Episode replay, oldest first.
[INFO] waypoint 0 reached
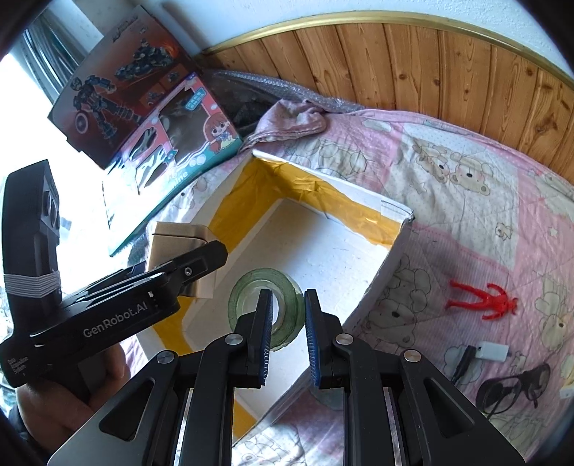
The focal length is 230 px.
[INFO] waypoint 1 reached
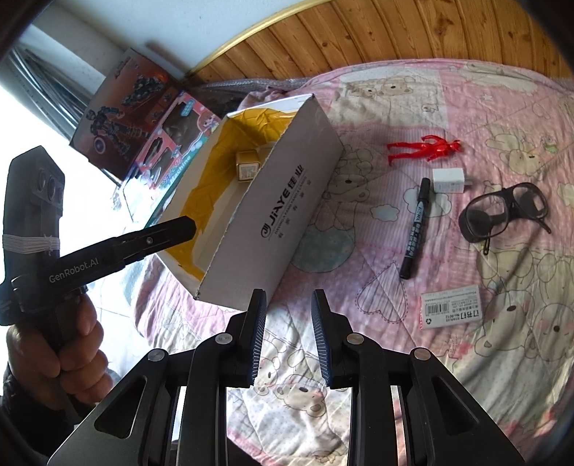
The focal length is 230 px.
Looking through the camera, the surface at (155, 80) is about five hundred sixty-nine millimetres away.
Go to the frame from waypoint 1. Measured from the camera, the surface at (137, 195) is six hundred sixty-eight millimetres away.
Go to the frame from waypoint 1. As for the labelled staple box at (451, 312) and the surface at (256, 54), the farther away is the surface at (256, 54).
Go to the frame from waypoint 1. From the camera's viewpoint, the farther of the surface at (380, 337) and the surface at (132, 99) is the surface at (132, 99).
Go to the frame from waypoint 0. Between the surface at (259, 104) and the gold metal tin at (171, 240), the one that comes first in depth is the gold metal tin at (171, 240).
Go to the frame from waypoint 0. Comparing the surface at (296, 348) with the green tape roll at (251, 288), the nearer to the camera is the green tape roll at (251, 288).
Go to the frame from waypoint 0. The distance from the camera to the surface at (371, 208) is two hundred twenty-one millimetres.
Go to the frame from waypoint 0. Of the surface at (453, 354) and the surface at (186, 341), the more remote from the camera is the surface at (186, 341).
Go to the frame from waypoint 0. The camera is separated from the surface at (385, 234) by two hundred forty-eight millimetres.
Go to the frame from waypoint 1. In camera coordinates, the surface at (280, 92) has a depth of five hundred ninety-one millimetres.
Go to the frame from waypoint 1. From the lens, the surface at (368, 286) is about two hundred fifty-one millimetres away.
